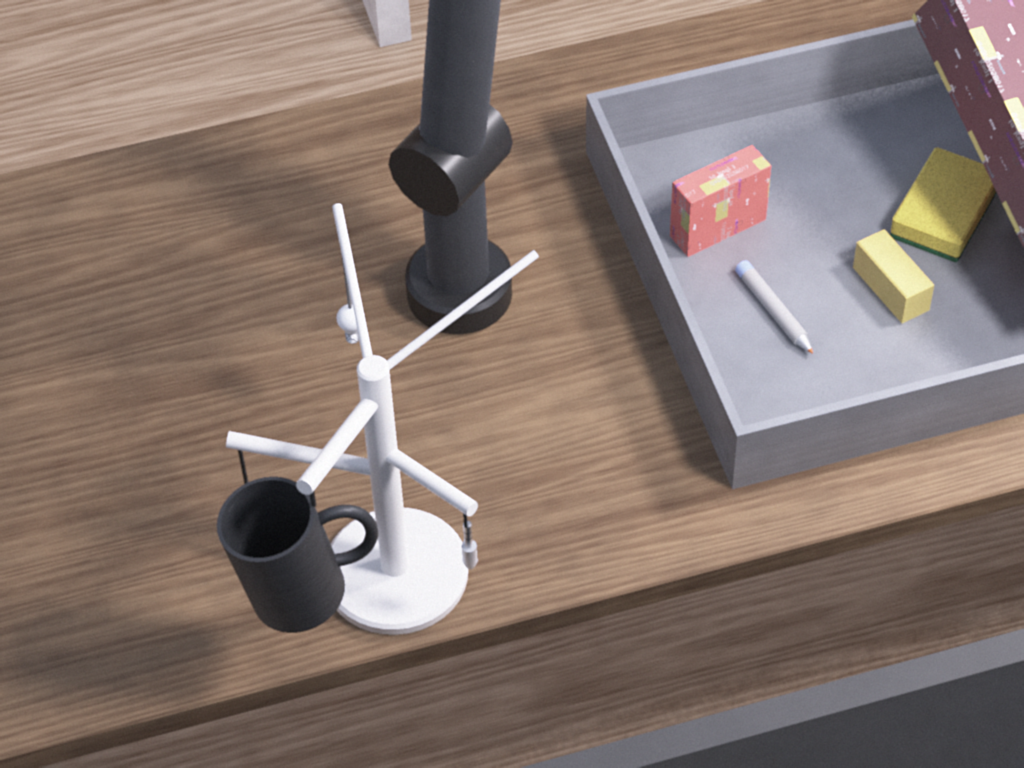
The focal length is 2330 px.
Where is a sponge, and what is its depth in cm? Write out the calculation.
Pixel: (944, 205)
Opposite edges: (912, 187), (978, 224)
Apparent size = √((978 − 912)² + (224 − 187)²) = 76 px
True size ≈ 6.9 cm
Depth = focal length × true size ÷ apparent size = 2330 × 6.9 ÷ 76 = 211.5 cm
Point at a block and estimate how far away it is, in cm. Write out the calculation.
Pixel: (893, 276)
Opposite edges: (862, 240), (924, 312)
Apparent size = √((924 − 862)² + (312 − 240)²) = 95 px
True size ≈ 8.3 cm
Depth = focal length × true size ÷ apparent size = 2330 × 8.3 ÷ 95 = 203.6 cm
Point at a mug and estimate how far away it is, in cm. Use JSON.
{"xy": [295, 573], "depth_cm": 164.1}
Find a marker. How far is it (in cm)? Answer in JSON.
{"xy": [773, 305], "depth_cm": 202.2}
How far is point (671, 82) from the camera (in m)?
2.11
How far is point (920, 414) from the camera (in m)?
1.92
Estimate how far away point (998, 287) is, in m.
2.05
